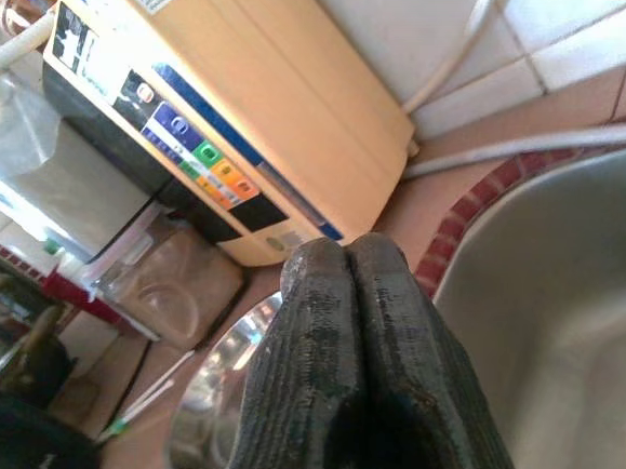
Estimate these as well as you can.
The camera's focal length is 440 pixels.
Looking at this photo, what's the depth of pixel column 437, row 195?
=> 35.7 cm
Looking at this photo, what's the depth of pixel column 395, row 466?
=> 6.0 cm
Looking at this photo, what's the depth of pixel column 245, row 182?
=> 35.4 cm
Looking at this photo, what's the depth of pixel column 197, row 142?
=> 34.5 cm
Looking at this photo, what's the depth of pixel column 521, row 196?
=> 30.4 cm
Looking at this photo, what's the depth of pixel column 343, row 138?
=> 35.0 cm
